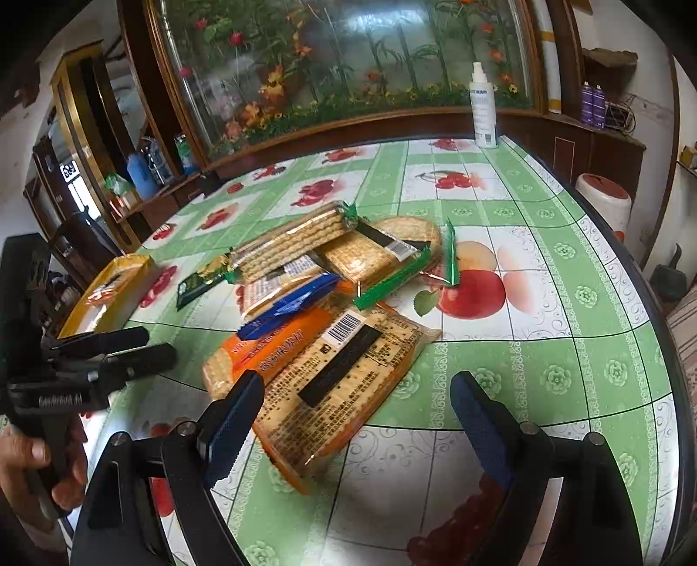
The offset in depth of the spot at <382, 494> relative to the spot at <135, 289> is -18.9 centimeters.
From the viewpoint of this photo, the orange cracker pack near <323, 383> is 14.3 centimeters away.
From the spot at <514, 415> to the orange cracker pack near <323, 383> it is 11.0 centimeters.
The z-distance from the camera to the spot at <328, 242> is 20.0 centimeters.
